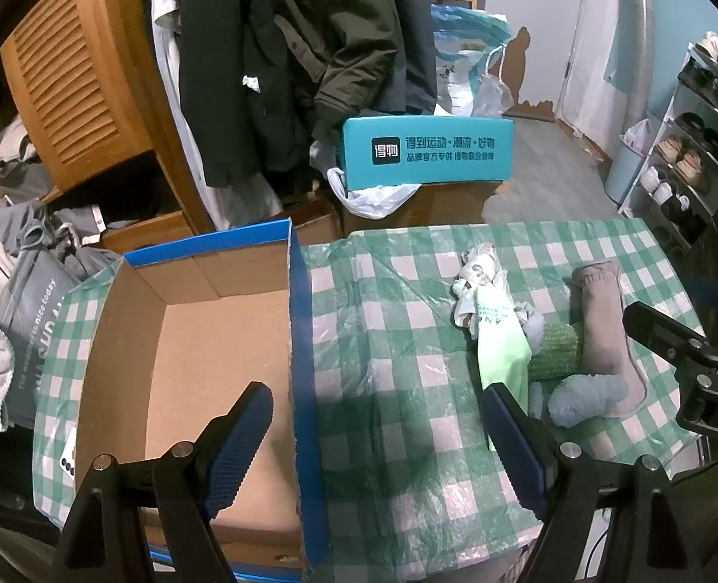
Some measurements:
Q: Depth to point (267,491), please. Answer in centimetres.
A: around 25.3cm
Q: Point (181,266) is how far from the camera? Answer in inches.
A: around 12.9in
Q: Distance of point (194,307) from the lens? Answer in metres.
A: around 0.382m
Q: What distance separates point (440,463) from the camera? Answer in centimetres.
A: around 25.7cm
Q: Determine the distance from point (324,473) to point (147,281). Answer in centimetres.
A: around 31.8cm
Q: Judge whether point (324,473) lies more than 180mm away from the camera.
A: yes
